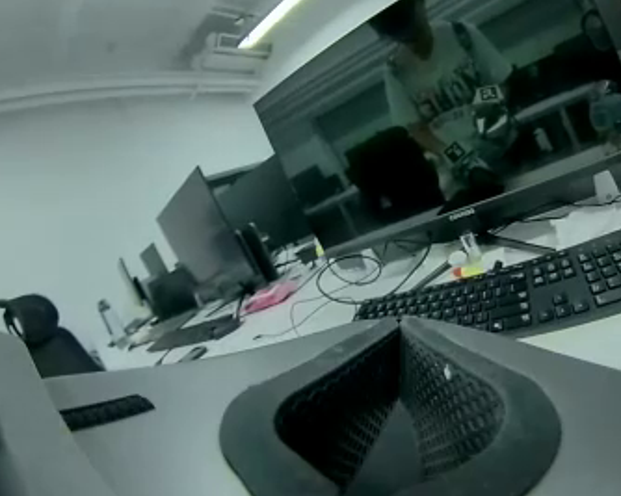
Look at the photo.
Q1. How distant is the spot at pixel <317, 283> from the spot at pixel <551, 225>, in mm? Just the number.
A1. 631

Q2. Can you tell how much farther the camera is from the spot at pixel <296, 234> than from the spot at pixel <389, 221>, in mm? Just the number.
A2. 759

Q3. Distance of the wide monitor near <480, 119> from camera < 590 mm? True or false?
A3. true

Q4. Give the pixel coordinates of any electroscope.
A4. no electroscope in view

